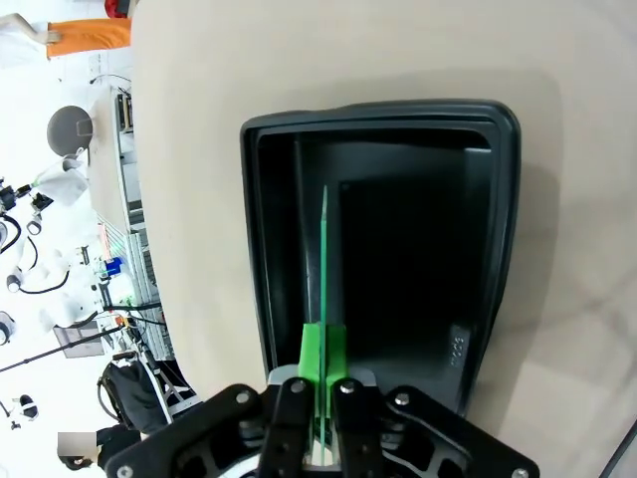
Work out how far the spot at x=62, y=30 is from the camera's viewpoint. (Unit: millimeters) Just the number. 1323
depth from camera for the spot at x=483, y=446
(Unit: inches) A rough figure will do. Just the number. 3
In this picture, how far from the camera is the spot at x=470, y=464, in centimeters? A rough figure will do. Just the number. 7
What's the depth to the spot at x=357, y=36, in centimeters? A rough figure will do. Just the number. 15
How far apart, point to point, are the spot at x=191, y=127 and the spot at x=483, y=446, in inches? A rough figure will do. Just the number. 12
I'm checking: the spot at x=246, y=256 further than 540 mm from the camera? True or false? false
